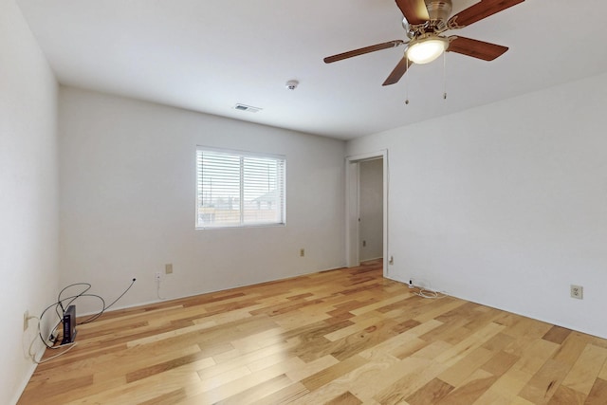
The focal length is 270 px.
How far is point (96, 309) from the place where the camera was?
2.68 metres

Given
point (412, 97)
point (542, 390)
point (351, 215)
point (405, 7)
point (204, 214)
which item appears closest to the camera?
point (405, 7)

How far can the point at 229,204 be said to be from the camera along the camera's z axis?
11.6 ft

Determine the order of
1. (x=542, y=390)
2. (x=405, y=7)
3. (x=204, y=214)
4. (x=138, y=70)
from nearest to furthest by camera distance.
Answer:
(x=405, y=7) < (x=542, y=390) < (x=138, y=70) < (x=204, y=214)

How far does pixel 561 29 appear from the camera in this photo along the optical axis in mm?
1683

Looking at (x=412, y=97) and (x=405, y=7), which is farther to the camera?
(x=412, y=97)

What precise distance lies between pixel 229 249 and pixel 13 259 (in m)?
2.11

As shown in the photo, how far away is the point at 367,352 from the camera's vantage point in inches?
78.7

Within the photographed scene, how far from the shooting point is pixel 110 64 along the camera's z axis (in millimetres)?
2129

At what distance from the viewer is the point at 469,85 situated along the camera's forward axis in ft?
8.18

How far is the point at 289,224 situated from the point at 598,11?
3.44 meters

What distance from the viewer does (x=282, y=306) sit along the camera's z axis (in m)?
2.88

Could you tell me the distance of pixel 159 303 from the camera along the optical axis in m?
2.96

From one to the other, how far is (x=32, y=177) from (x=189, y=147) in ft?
5.04

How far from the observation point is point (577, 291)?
7.83ft

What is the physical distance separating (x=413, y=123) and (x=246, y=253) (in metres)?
2.90

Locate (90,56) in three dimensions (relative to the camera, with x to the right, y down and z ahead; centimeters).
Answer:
(-161, -111, 203)

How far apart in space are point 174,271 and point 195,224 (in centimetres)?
59

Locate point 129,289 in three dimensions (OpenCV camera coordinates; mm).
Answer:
(-1857, 931, 2850)

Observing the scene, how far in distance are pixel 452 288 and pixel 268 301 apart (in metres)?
2.23

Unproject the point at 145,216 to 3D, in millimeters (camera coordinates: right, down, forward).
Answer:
(-1731, 156, 2928)

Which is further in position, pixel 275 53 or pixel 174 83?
pixel 174 83

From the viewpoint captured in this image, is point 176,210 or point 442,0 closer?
point 442,0
